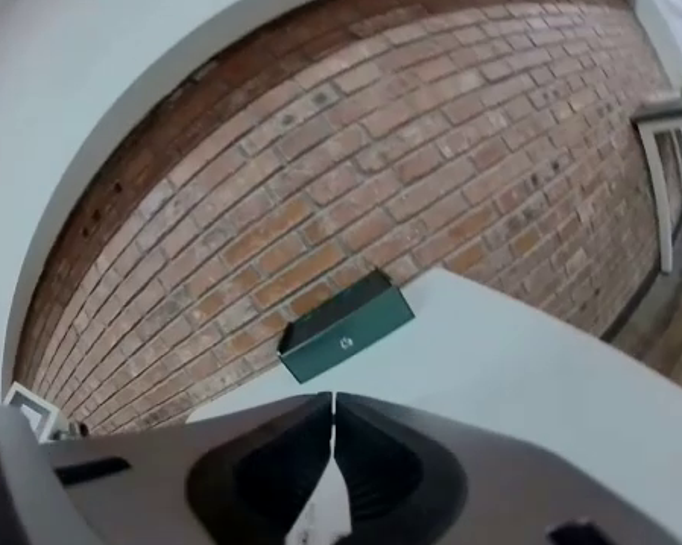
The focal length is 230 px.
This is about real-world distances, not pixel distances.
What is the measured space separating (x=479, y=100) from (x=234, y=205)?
0.647 meters

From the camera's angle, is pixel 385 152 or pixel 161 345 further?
pixel 161 345

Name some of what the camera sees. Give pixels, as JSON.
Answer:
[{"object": "telephone", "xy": [316, 539]}]

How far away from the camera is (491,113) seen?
1.515 feet

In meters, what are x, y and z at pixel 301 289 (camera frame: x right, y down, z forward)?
(-0.090, 0.038, 0.520)

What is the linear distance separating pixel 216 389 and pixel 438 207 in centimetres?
75.9

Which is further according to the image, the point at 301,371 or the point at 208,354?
the point at 208,354

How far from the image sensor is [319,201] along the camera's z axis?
1.596 feet

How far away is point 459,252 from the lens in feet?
1.710

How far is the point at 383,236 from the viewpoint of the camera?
0.507m

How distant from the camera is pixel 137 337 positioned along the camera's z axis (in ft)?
1.729

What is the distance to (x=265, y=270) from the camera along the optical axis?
20.02 inches

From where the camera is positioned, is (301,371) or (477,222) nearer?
(301,371)

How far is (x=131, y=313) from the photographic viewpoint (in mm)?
513

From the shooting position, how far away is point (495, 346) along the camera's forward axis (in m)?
0.232

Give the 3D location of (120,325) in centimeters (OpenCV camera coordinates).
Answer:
(-66.4, 15.4, 51.8)

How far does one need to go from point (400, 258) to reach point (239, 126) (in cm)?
47.4

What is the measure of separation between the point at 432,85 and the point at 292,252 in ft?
1.704
